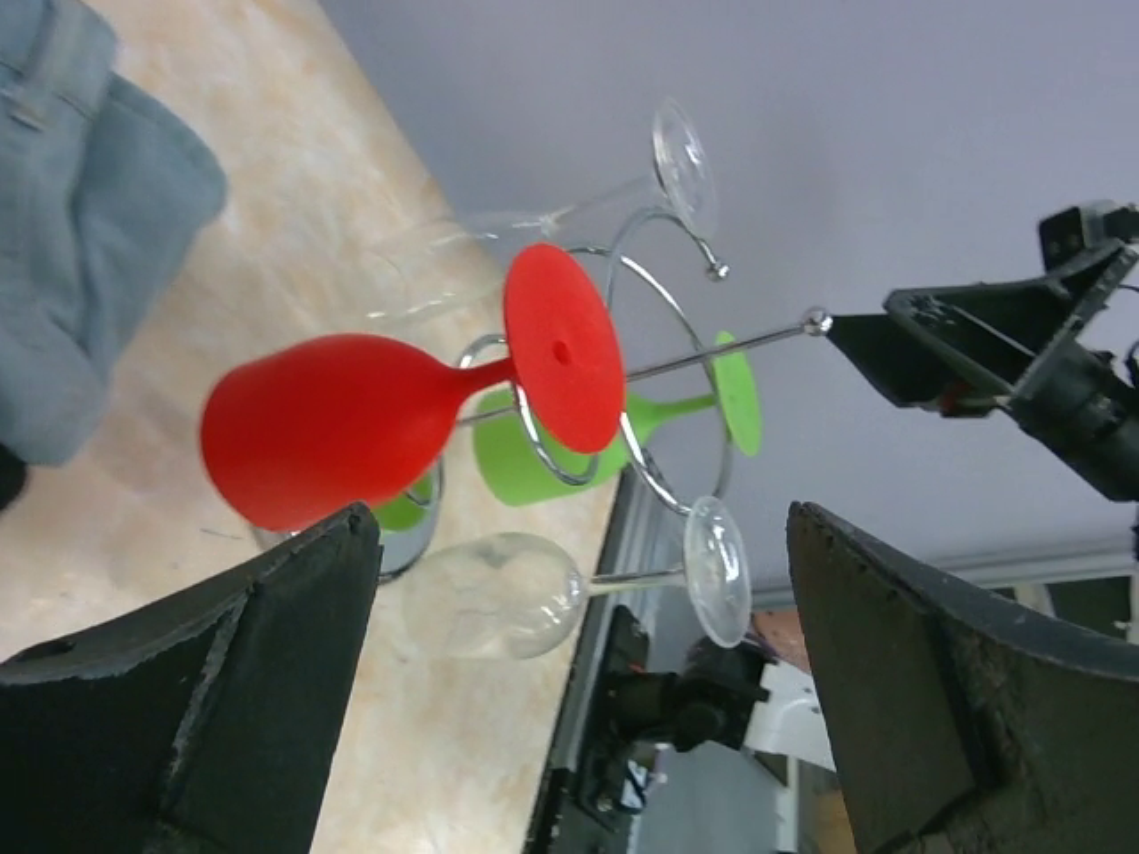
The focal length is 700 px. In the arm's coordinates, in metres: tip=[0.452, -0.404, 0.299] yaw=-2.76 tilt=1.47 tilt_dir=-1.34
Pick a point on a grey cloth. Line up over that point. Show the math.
Grey cloth: pixel (113, 185)
Going straight down, the gripper lands at: (49, 660)
Gap right in the picture ≈ -0.060 m, ignoring height (the point only appears right of the landing spot because of the viewpoint)
Gap up in the picture ≈ 0.197 m
Picture right, in the arm's axes = (cos(yaw), sin(yaw)) = (cos(-2.76), sin(-2.76)) = (-0.928, -0.372)
Picture up, in the arm's axes = (-sin(yaw), cos(yaw)) = (0.372, -0.928)
Move = gap right * picture right + gap up * picture up = -0.060 * (-0.928, -0.372) + 0.197 * (0.372, -0.928) = (0.129, -0.160) m
Goal = tip + move = (0.452, -0.404) + (0.129, -0.160) = (0.581, -0.564) m
Distance to move = sqrt(0.129^2 + (-0.160)^2) = 0.206 m
Lined up before moving (within 0.02 m)? 0.206 >= 0.02, so no
